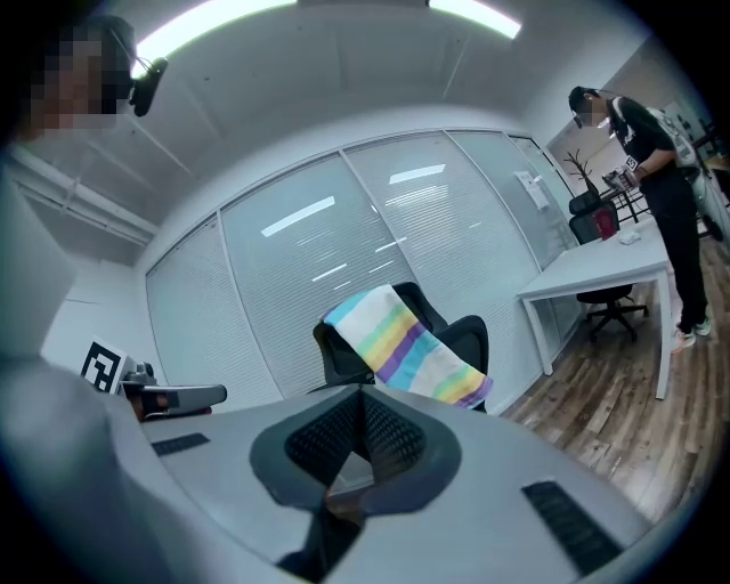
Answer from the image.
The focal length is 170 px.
Prompt: Where in the image do you see a chair, and how far from the camera (in m)?
Response: x=333, y=359, 0.427 m

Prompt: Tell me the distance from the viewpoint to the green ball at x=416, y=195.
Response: I don't see the green ball anywhere in the frame.

